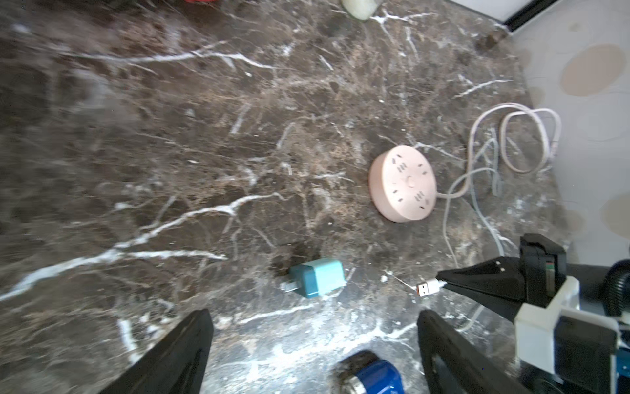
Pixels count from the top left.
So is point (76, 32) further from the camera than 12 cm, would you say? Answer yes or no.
Yes.
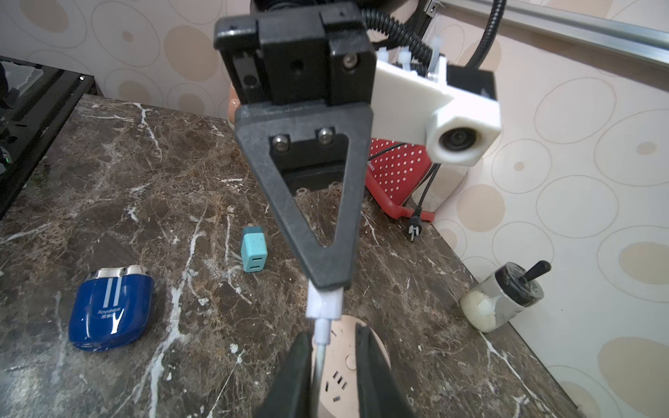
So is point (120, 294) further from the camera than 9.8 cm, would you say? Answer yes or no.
Yes.
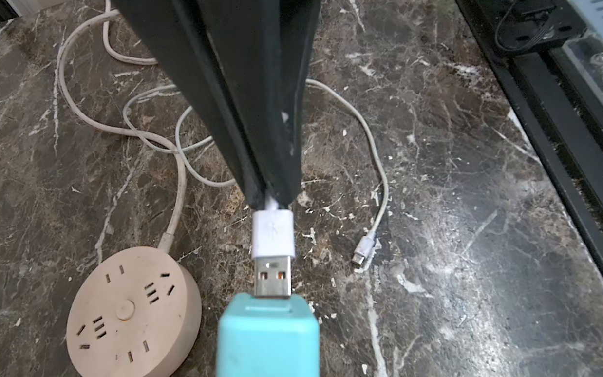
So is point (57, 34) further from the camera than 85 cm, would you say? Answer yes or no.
No.
